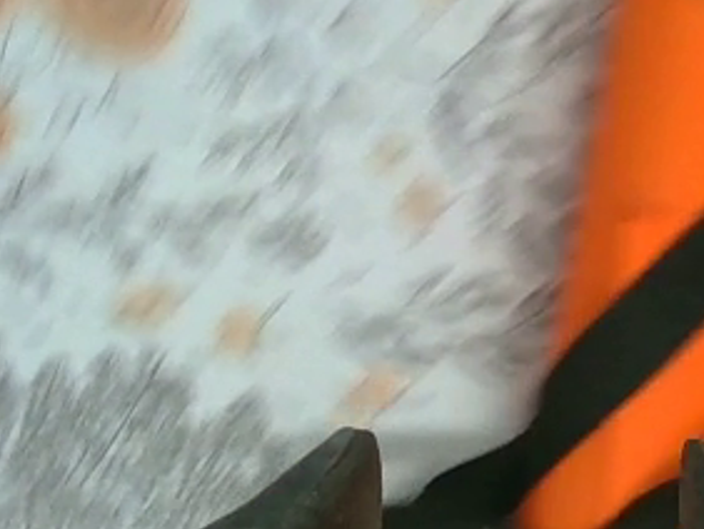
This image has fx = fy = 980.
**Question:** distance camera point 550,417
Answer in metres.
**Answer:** ~0.303 meters

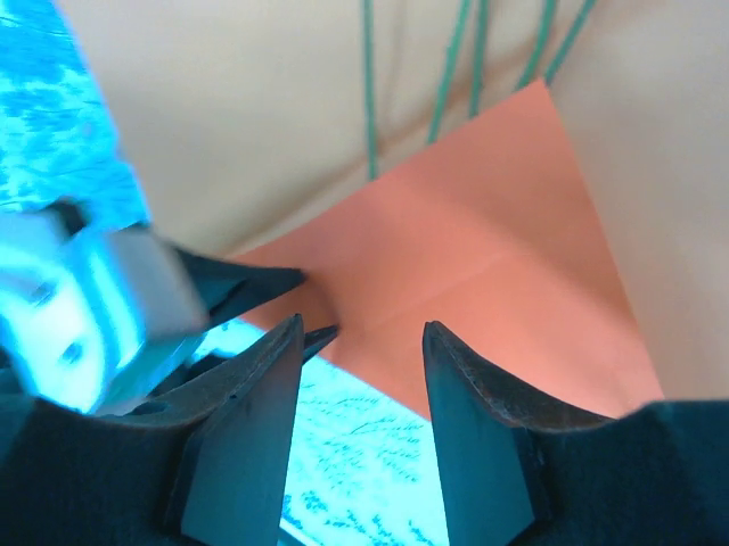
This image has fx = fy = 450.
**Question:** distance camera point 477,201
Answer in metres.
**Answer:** ~0.240 meters

